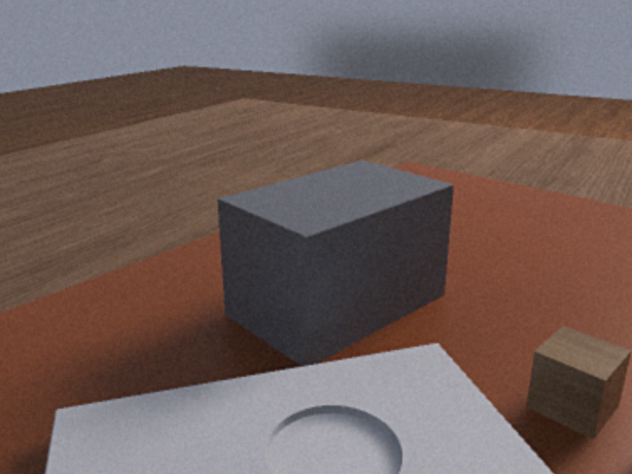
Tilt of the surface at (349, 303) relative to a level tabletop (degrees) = 90
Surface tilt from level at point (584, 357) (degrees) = 0
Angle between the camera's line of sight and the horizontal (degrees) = 23
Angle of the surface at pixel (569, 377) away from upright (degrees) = 1
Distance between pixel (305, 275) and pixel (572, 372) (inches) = 4
